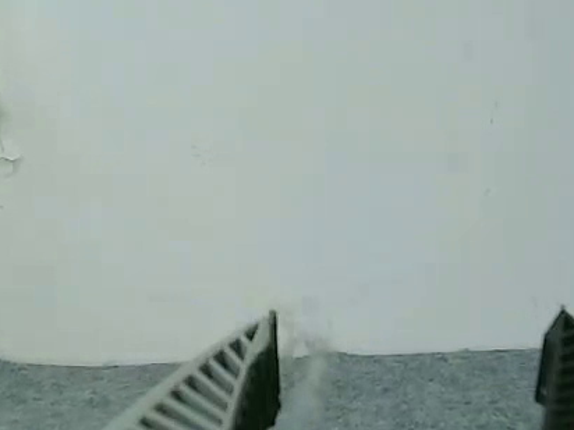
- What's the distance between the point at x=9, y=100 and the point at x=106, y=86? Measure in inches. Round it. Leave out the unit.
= 3
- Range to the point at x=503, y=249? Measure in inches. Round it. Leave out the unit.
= 18
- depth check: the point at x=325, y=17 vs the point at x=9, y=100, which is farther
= point at x=9, y=100
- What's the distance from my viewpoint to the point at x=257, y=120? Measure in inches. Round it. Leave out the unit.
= 19
